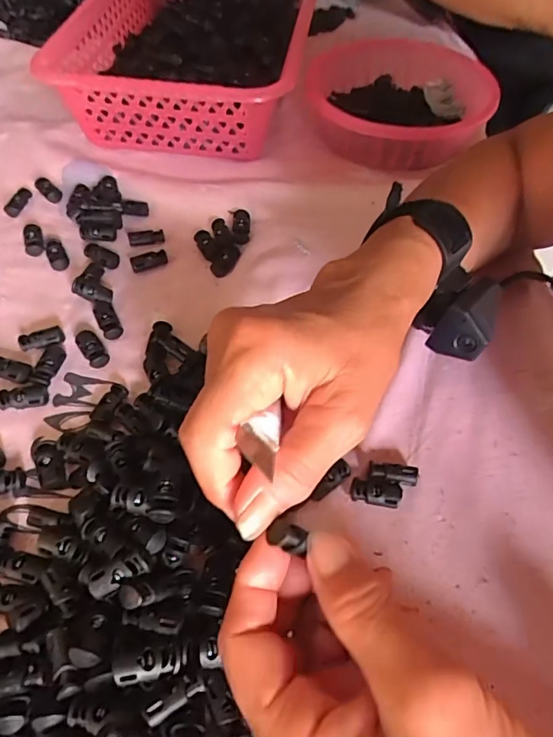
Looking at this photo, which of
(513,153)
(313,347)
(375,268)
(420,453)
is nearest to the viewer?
(313,347)

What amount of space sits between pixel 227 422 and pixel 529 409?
0.218 metres

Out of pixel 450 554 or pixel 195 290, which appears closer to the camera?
pixel 450 554

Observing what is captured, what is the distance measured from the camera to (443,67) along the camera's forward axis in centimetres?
48.3

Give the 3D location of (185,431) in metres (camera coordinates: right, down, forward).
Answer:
(-0.035, 0.024, 0.191)

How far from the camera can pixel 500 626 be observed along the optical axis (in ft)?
0.790

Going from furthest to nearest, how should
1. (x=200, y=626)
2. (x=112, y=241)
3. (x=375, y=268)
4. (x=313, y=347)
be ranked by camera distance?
(x=112, y=241)
(x=375, y=268)
(x=200, y=626)
(x=313, y=347)

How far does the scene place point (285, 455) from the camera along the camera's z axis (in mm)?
192

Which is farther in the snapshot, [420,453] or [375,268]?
[420,453]

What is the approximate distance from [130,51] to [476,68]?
0.335 metres

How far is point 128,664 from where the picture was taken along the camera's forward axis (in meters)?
0.204

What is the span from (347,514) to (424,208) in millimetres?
181

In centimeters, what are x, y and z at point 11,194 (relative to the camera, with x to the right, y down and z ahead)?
(-22.4, -14.7, 41.7)

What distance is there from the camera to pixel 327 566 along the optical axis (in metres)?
0.180

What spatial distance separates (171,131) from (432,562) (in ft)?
1.279

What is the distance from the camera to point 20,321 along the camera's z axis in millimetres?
342

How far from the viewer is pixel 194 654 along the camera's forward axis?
8.57 inches

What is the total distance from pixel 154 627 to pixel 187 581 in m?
0.027

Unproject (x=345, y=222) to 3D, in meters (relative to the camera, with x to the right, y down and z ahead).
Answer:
(0.056, -0.118, 0.400)

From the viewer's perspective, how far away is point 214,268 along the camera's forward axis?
369 mm

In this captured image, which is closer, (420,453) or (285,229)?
(420,453)

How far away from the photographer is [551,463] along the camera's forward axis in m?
0.289

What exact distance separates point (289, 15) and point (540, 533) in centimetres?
54.0
